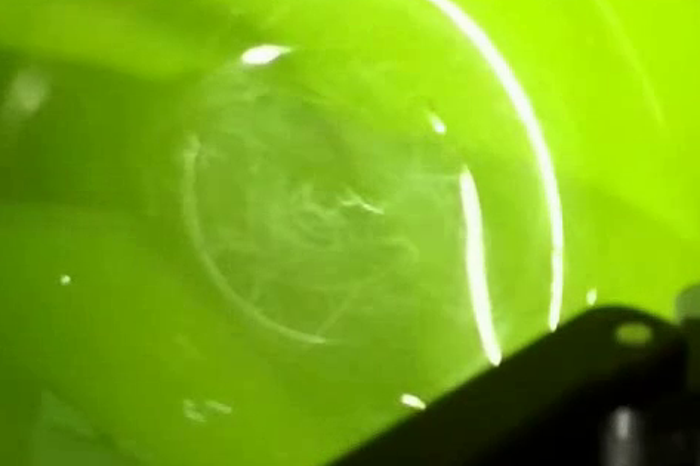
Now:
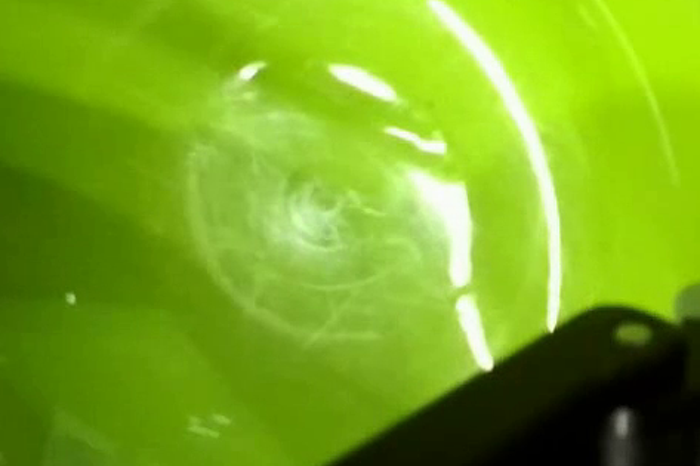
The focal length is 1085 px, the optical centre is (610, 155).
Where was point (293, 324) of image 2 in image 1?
moved
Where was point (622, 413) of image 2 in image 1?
on the gripper
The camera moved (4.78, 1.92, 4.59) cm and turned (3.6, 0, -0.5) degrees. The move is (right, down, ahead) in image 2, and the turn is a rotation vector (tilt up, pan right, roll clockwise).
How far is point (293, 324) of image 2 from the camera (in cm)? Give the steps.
Match in image 1: it moved, so can't triangulate
Depth ≈ 20.9 cm
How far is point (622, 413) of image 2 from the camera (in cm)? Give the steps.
Match in image 1: it moves with the camera, so can't triangulate
Depth ≈ 11.3 cm
